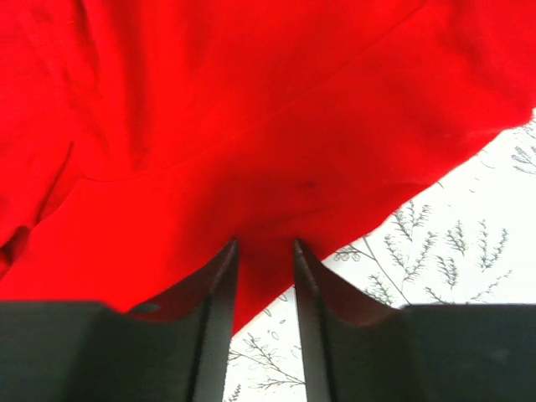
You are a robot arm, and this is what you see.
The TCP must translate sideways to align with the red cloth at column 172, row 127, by 0.038 m to the left.
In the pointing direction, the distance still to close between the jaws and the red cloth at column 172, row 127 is 0.029 m.
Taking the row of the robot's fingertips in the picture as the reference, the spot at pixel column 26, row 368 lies below it.
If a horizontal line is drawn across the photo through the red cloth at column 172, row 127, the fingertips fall below it.
